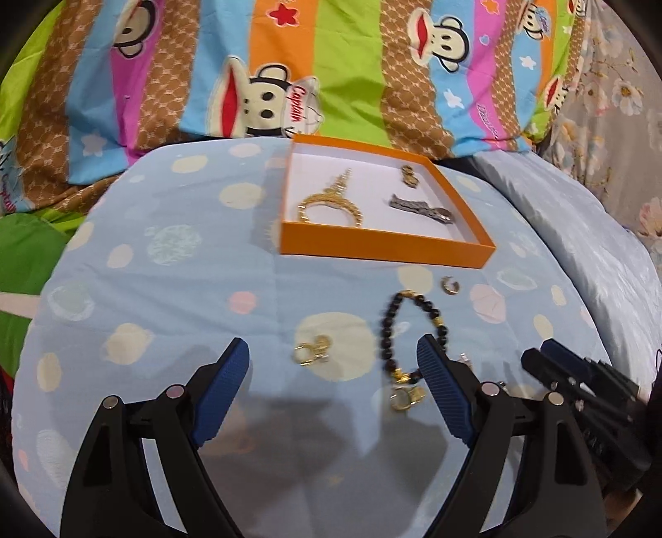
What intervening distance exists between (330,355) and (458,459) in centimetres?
11.3

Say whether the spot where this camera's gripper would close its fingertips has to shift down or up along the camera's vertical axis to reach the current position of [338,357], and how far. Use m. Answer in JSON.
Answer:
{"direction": "down", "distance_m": 0.021}

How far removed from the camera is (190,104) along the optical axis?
348 millimetres

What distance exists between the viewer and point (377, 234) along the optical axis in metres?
0.192

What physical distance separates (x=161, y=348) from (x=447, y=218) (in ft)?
1.011

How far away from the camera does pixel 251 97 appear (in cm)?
35.3

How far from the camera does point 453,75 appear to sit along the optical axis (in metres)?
0.460

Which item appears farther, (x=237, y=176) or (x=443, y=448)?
(x=237, y=176)

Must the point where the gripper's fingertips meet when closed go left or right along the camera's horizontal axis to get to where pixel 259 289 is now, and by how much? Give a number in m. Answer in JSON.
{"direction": "left", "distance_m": 0.051}

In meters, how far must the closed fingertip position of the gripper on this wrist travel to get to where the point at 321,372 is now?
0.033

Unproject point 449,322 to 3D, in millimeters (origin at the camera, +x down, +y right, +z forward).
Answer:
(43, 95, 185)

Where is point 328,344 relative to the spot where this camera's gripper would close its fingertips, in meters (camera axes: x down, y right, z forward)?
(0.014, -0.001, 0.028)

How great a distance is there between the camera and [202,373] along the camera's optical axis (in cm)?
7.9

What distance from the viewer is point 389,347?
6.34 inches

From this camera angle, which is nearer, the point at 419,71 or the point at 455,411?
the point at 455,411

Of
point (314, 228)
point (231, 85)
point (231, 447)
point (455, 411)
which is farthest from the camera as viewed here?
point (231, 85)

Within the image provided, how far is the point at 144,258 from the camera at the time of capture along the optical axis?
174 millimetres

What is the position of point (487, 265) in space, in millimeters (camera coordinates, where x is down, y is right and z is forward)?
(-4, 172, 244)

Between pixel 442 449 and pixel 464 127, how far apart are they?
61.1 centimetres

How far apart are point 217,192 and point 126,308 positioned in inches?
6.06

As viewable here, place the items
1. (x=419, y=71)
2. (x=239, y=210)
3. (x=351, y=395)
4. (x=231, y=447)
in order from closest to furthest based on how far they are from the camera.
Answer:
(x=231, y=447) < (x=351, y=395) < (x=239, y=210) < (x=419, y=71)

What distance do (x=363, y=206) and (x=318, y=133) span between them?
24.5 centimetres

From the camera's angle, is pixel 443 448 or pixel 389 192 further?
pixel 389 192

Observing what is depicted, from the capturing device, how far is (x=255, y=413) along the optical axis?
122 millimetres

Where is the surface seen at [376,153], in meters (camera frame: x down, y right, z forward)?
(-0.168, 0.067, 0.343)

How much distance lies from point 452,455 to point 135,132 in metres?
0.640

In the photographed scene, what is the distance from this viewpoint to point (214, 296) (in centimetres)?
16.7
